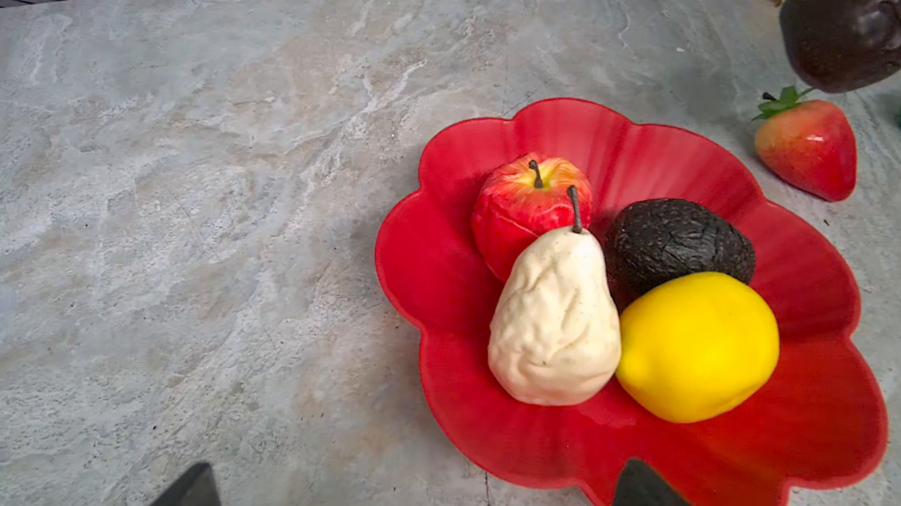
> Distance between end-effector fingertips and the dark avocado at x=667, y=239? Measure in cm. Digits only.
22
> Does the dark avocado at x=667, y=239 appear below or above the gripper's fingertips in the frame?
Above.
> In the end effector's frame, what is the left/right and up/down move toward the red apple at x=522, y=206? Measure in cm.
right by 6 and down by 3
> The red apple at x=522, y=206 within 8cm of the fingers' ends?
No.
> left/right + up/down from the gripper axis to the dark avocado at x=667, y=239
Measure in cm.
right by 14 and down by 4
